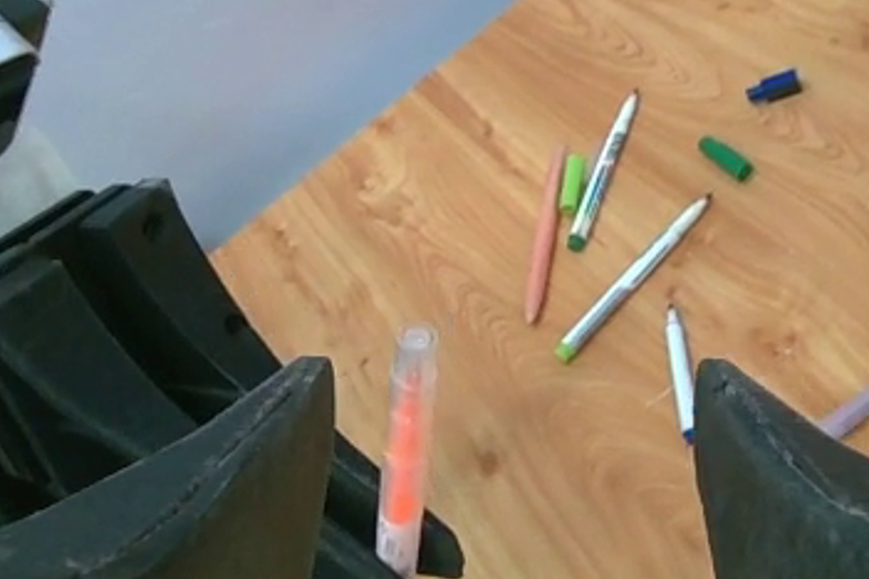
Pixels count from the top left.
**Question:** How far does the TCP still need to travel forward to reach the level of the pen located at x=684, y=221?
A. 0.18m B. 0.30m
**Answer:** B

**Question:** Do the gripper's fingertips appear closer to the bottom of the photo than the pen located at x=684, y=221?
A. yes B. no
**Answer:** A

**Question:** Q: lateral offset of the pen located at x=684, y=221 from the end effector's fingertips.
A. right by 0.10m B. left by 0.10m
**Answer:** A

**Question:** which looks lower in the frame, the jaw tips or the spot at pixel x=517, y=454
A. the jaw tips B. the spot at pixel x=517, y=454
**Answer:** B

